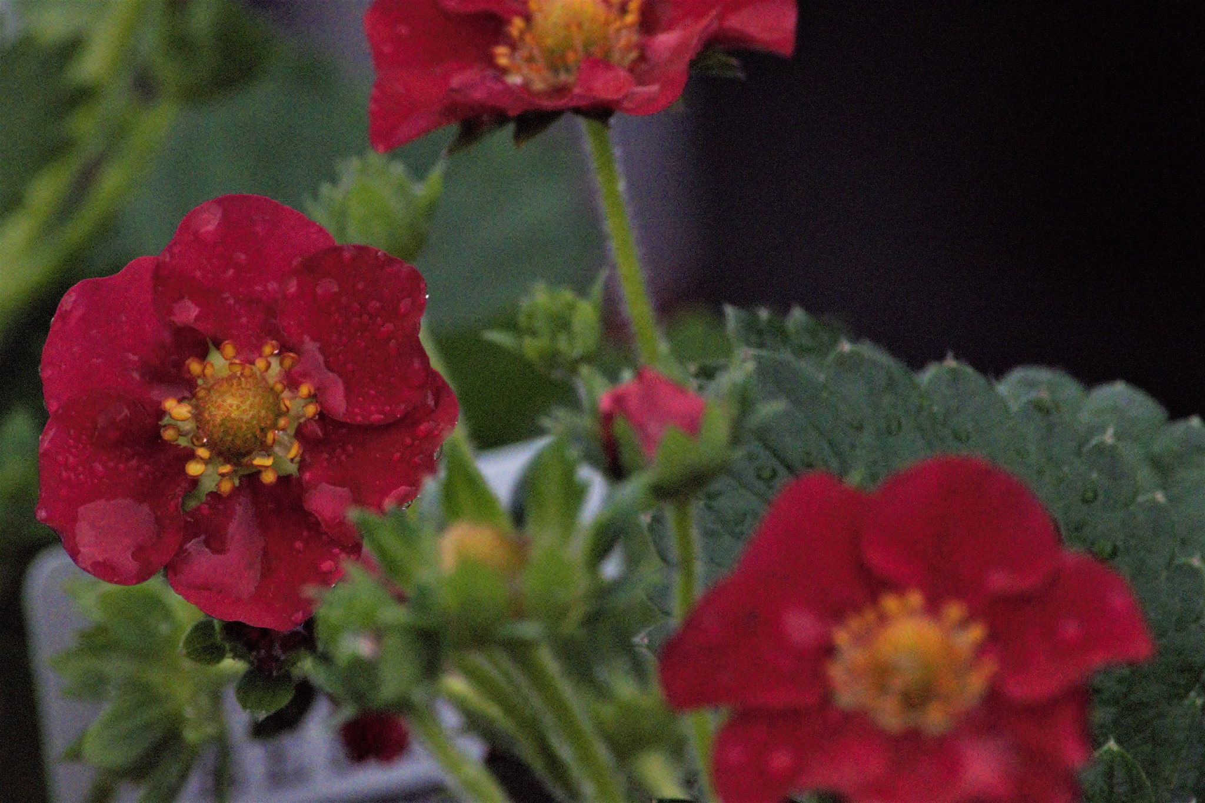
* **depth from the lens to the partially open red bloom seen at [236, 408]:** 18.7 centimeters
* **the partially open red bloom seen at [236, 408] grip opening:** 3.0 centimeters
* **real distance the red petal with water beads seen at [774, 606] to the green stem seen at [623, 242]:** 6.2 centimeters
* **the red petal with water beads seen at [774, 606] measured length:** 1.7 centimeters
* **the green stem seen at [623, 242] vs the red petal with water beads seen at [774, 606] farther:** the green stem
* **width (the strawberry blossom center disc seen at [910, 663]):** 1.1 centimeters
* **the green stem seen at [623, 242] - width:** 0.2 centimeters
